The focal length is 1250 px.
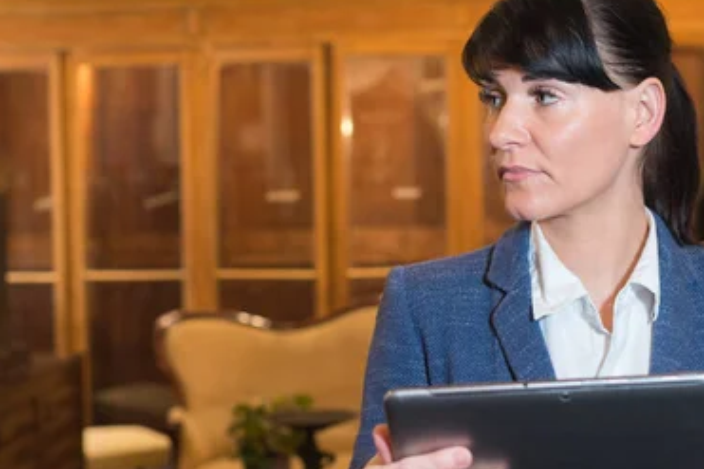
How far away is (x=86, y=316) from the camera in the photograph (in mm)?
5604

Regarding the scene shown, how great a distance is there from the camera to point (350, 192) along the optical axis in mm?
5436

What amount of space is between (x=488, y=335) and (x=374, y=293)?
421 centimetres

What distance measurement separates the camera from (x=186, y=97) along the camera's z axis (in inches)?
218

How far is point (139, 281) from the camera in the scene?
5.58 metres

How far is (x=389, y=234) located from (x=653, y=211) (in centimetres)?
413

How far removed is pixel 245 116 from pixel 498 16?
4.39 m

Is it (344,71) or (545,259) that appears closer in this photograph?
(545,259)

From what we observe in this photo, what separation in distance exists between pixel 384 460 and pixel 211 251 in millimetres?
4523

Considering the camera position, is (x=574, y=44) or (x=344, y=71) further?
(x=344, y=71)

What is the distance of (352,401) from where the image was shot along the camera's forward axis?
15.8 ft

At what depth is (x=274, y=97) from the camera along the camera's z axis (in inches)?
217

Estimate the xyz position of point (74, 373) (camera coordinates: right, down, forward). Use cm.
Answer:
(-93, 47, 426)

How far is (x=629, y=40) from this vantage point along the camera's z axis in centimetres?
119

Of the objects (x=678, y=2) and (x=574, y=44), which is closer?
(x=574, y=44)

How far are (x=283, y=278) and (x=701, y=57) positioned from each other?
2.01 m

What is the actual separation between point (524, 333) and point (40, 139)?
4.71 meters

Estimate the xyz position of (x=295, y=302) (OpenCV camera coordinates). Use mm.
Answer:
(-249, 300, 5511)

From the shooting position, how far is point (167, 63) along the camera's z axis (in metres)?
5.54

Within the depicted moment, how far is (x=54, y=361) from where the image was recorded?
4156mm

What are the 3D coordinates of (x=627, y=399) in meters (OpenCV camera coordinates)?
(0.22, 0.13, 0.99)
